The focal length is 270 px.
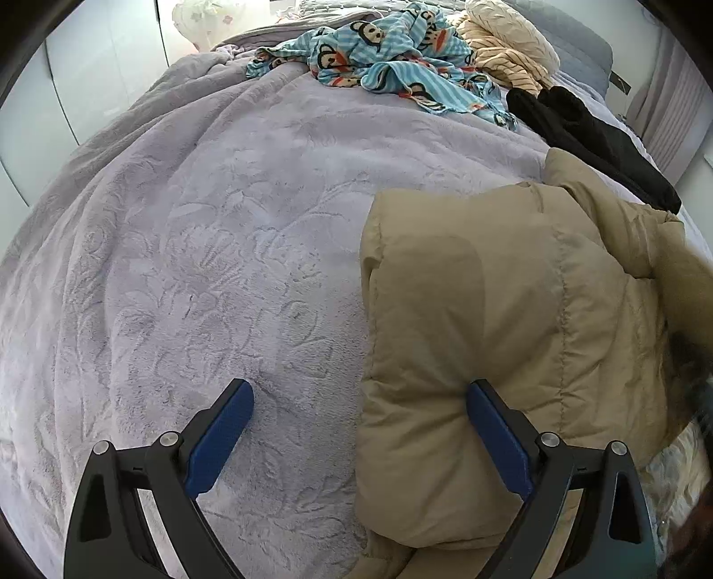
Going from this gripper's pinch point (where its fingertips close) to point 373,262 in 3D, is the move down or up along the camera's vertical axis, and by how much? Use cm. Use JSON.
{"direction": "up", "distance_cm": 5.2}

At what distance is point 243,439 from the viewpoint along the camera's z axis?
0.106m

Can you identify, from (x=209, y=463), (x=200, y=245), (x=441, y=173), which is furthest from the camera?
(x=441, y=173)

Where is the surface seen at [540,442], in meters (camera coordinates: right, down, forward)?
(0.055, 0.043, 0.062)

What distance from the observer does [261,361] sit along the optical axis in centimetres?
12.6

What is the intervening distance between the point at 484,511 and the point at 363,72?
516 millimetres

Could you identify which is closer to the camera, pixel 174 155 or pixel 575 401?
pixel 575 401

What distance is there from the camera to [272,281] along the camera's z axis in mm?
150

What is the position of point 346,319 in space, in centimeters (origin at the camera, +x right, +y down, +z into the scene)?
(-0.6, 0.8, 14.0)

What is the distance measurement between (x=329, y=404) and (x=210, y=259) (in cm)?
11.7

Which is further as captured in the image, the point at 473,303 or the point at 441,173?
the point at 441,173

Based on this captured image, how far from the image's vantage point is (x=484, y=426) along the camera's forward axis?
0.288 feet

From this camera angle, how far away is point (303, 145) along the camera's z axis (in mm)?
230

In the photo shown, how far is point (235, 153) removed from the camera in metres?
0.228

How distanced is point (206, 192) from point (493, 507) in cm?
27.9

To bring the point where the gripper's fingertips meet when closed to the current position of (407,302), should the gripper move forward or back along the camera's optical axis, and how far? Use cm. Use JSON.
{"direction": "back", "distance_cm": 2.3}

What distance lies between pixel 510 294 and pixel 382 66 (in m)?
0.325

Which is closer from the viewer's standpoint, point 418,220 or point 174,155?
point 418,220

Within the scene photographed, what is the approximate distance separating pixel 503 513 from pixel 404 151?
0.266 meters

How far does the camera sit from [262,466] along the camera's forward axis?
101 millimetres

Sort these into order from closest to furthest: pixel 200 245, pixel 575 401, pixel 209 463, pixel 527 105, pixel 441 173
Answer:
1. pixel 209 463
2. pixel 575 401
3. pixel 200 245
4. pixel 441 173
5. pixel 527 105

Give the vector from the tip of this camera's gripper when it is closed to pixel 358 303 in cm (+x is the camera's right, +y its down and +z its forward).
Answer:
(0.0, -3.4, 1.5)

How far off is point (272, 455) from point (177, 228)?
17.4cm

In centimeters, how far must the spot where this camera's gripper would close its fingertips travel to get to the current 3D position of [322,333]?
2.7

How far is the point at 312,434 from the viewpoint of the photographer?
0.111 m

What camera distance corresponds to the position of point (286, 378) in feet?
0.403

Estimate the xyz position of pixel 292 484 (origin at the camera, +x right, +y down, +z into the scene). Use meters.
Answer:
(-0.029, 0.079, 0.098)
